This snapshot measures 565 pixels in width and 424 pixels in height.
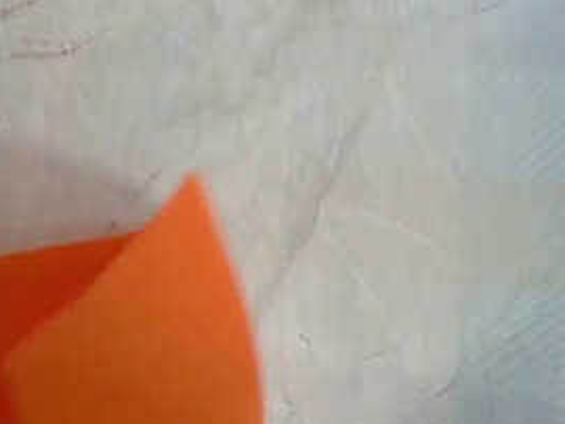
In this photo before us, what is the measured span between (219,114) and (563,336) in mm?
252

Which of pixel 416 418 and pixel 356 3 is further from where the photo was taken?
pixel 416 418

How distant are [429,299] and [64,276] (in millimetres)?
128

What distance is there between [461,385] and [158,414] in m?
0.16

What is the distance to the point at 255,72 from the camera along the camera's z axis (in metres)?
0.14

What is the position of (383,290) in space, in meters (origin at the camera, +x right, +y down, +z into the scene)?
(0.022, 0.018, 0.186)

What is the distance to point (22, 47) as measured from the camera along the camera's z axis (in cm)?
9.4

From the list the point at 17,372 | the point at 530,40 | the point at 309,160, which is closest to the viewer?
the point at 17,372

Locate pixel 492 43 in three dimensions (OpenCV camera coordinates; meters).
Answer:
(0.054, -0.043, 0.231)

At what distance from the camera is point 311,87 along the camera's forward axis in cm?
15.1

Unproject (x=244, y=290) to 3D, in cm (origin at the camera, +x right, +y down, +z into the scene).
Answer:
(-0.6, 1.3, 13.8)

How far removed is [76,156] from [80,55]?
0.01m

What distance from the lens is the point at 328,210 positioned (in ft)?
0.53

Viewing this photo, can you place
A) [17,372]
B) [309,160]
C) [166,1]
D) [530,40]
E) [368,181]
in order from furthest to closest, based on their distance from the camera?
1. [530,40]
2. [368,181]
3. [309,160]
4. [166,1]
5. [17,372]

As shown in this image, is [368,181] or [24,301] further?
[368,181]

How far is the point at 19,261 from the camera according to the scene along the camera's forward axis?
9.5 centimetres

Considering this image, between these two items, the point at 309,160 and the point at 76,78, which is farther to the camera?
the point at 309,160

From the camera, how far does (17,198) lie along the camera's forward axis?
0.310 ft

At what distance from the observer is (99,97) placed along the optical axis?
10.5 cm

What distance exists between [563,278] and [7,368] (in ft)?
0.90

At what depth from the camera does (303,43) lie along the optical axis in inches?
5.81

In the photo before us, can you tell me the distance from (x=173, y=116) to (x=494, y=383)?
0.602 feet

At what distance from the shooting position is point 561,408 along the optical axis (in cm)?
35.5
